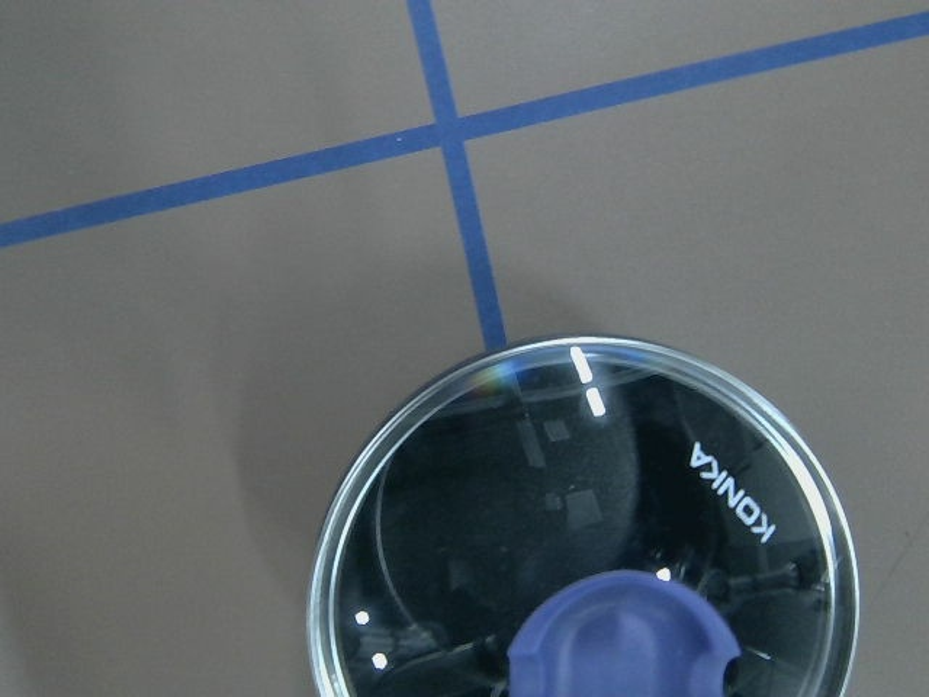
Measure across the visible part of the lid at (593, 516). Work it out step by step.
Physical span ~ 16.6 cm
Edge pixels: (327, 516), (842, 516)
Span in the image = 842 - 327 = 515 px
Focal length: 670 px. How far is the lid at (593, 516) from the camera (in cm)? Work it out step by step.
Depth = focal length * physical span / span in the image = 670 * 16.6 / 515 = 21.6 cm
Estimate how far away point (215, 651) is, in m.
0.304
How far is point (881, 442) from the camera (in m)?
0.306
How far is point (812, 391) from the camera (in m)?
0.304
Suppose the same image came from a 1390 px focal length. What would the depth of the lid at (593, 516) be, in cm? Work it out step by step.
Depth = focal length * physical span / span in the image = 1390 * 16.6 / 515 = 44.8 cm
